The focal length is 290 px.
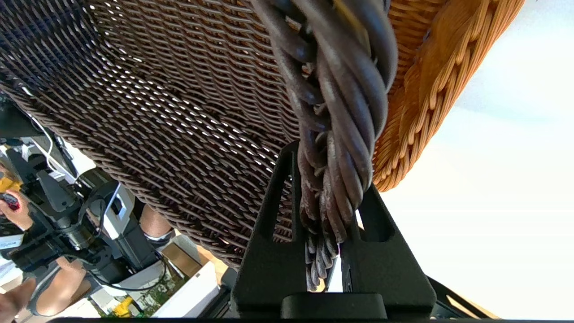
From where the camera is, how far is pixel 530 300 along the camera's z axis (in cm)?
33.8

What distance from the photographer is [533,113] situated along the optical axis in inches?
9.84

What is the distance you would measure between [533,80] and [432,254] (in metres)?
0.241

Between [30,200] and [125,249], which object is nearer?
[30,200]

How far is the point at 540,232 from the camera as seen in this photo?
0.295 m

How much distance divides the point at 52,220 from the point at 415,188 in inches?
22.41

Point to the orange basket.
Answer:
[430,90]

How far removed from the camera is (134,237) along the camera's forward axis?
665mm

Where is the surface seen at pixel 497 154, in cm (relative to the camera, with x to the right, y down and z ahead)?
(20.6, -0.8, 28.2)

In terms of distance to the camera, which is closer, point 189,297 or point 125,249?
point 125,249

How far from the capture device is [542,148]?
0.258 meters

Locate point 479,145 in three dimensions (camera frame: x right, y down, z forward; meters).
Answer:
(0.192, -0.018, 0.288)

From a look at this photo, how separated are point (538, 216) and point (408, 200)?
0.126 metres

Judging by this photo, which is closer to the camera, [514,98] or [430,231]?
[514,98]

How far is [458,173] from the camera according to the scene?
31.4 cm

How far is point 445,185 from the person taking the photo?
1.083 feet

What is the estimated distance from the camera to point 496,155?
28.3 centimetres

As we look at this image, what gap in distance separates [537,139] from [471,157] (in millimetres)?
55
